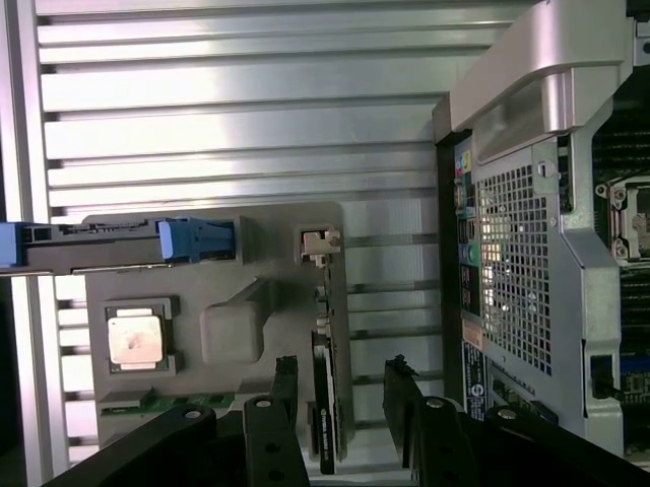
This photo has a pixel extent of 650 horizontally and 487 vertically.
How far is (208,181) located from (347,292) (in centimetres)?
15.2

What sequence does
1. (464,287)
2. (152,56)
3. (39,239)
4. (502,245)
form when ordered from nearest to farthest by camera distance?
(39,239) < (502,245) < (464,287) < (152,56)

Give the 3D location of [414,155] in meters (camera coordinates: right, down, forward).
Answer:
(0.077, -0.078, 0.338)

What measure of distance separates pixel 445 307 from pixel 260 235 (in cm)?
16.3

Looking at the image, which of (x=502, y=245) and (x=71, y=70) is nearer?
(x=502, y=245)

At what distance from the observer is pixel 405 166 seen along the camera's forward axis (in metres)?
0.339

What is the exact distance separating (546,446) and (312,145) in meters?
0.290

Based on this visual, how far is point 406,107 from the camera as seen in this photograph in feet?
1.104

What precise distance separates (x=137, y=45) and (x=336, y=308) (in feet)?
0.916

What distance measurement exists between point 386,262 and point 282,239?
0.090 metres

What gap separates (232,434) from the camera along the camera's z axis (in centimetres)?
9.7

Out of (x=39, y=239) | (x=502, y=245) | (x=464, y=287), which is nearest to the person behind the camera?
(x=39, y=239)

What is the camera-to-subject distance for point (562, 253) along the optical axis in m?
0.186

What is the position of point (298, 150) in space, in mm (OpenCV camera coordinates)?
(-22, -82, 338)

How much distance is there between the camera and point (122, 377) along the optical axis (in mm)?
322

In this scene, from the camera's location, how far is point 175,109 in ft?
1.102

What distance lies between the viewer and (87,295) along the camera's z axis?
1.086 ft

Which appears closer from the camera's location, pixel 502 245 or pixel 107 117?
pixel 502 245

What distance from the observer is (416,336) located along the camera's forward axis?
34.5cm

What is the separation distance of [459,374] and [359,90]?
0.824 feet

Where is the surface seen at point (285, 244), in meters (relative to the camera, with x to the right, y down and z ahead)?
(-0.032, -0.003, 0.335)

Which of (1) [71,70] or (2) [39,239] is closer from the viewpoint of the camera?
(2) [39,239]

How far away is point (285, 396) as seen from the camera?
0.111 m
